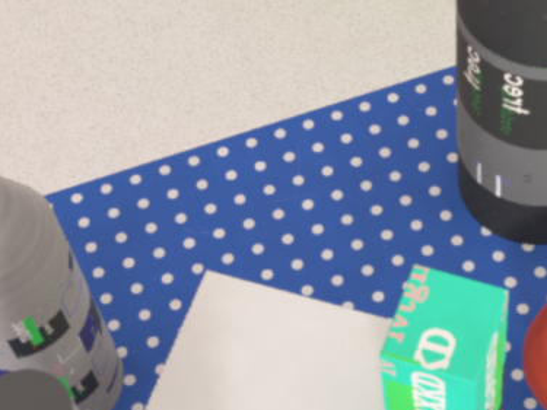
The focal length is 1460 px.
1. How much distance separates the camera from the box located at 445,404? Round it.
55 centimeters
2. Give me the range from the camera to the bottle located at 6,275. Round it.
62 centimeters
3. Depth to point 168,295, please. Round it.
78 centimeters
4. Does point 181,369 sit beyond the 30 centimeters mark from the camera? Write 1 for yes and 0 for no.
1
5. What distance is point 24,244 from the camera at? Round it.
62 centimeters
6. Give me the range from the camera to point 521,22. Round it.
62 centimeters
